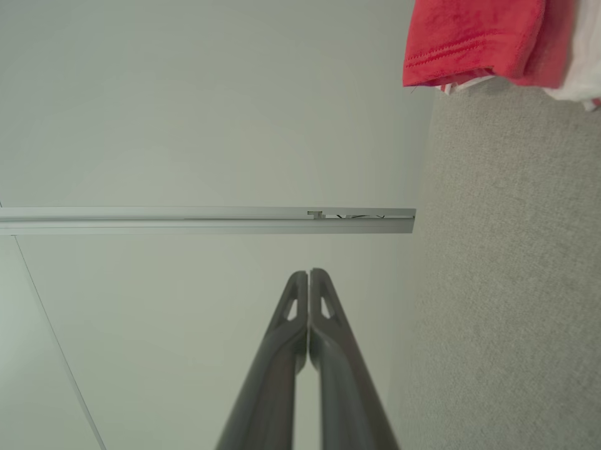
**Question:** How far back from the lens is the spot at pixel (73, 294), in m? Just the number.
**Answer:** 0.76

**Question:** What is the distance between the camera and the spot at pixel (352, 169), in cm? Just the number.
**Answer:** 65

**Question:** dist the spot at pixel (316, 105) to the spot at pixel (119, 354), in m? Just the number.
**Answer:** 0.82

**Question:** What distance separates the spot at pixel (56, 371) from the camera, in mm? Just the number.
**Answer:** 744

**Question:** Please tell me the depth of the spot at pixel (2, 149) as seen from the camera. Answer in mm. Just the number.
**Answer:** 676

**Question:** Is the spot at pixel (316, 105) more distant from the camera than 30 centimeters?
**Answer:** yes

